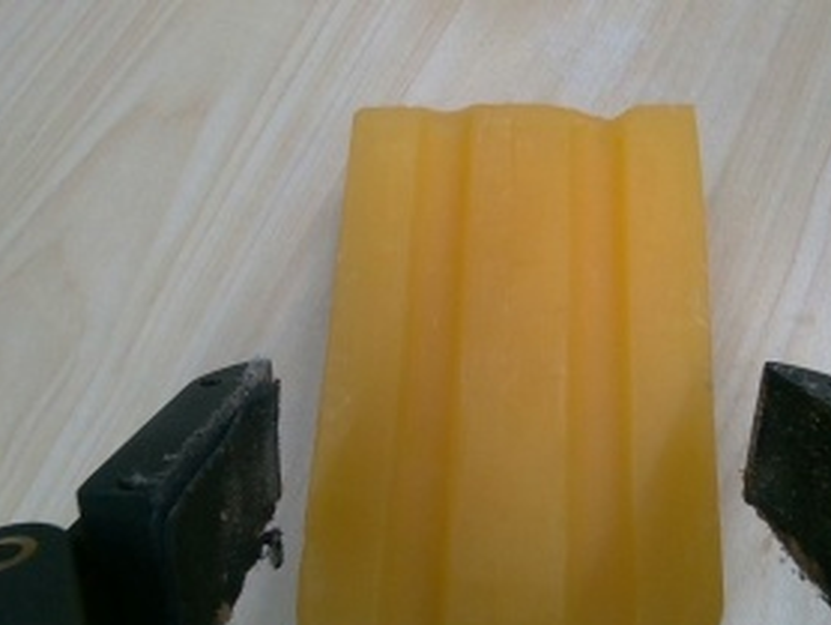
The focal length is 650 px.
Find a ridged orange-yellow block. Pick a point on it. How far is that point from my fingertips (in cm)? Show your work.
Where the fingertips would meet: pixel (512, 402), depth ≈ 11.4 cm
Ridged orange-yellow block: pixel (518, 390), depth ≈ 11.4 cm
Forward = object depth − fingertip depth = 11.4 − 11.4 = 0.0 cm
Right of the fingertips ≈ 0.1 cm
Down from the fingertips ≈ -0.2 cm
Total distance = √(forward² + right² + down²) = √(0.0² + 0.1² + (-0.2)²) = 0.2 cm
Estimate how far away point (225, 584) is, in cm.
7.7
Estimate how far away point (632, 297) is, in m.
0.116
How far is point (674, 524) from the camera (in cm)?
10.6
